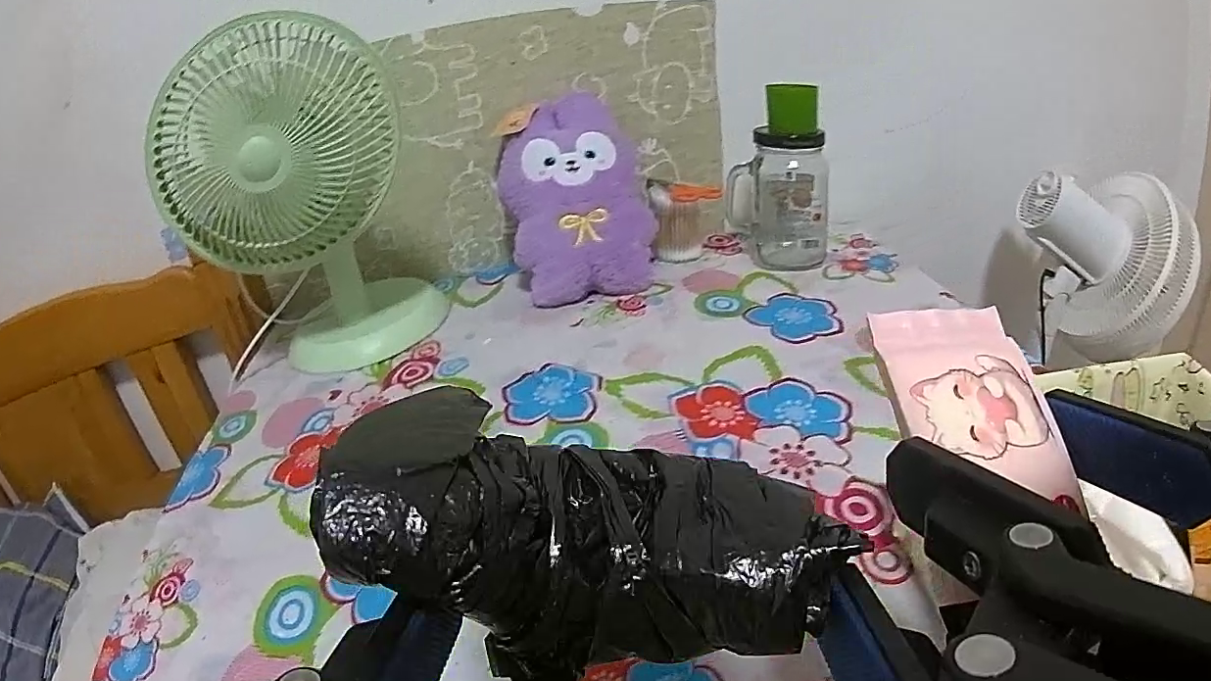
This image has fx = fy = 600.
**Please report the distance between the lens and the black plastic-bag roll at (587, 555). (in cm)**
10.4

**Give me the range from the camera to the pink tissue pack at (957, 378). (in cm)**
12.5

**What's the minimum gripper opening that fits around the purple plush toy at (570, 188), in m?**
0.129

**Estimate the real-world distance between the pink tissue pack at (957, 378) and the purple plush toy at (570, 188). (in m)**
0.472

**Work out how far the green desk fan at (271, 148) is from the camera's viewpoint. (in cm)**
34.7

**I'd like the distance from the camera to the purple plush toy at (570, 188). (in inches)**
21.0

